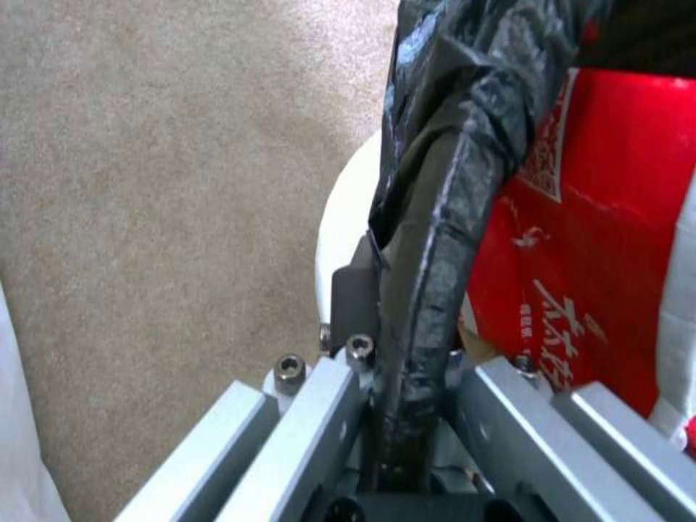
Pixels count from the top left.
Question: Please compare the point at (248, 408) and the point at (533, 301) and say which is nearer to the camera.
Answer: The point at (248, 408)

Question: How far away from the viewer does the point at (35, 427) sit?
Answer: About 0.331 meters

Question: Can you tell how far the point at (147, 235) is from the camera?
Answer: About 0.413 meters

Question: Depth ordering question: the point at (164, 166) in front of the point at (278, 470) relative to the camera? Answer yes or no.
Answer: No

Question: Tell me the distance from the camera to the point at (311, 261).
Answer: About 0.477 meters

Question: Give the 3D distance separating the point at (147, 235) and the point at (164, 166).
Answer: About 0.072 meters

